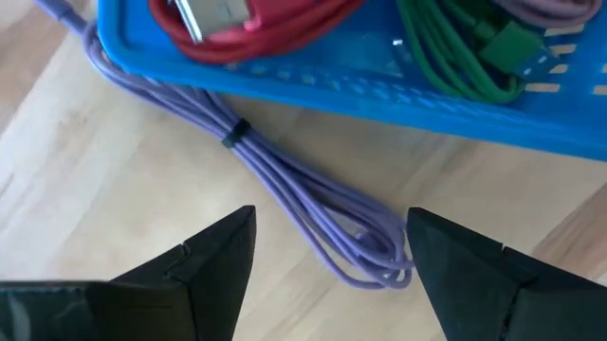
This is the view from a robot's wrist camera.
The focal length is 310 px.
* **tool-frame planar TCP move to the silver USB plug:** Left 0.03 m, then up 0.07 m
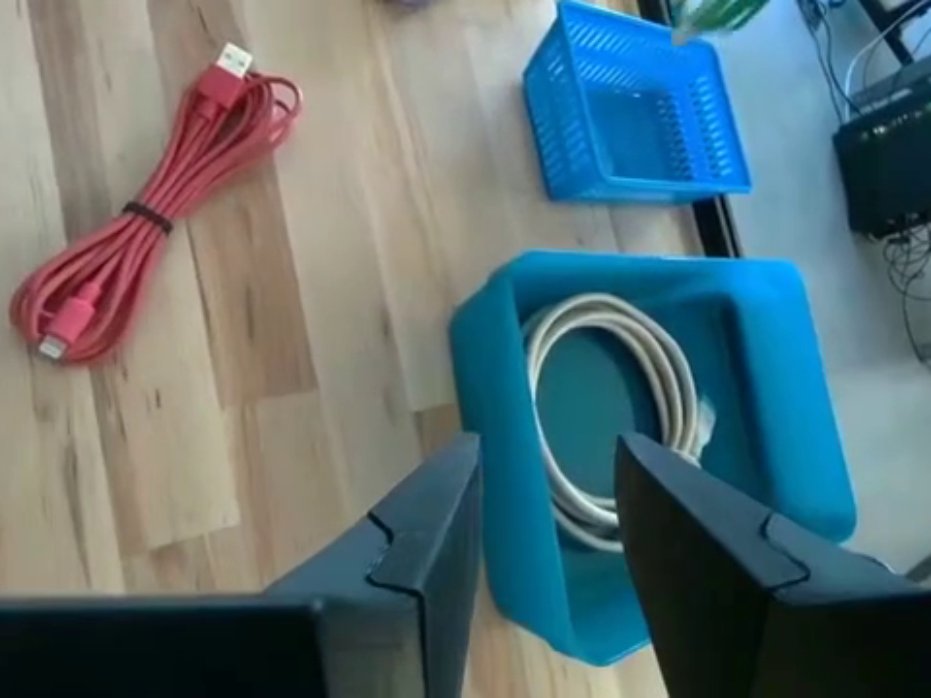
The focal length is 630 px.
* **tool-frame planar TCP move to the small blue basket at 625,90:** Right 0.08 m, then up 0.07 m
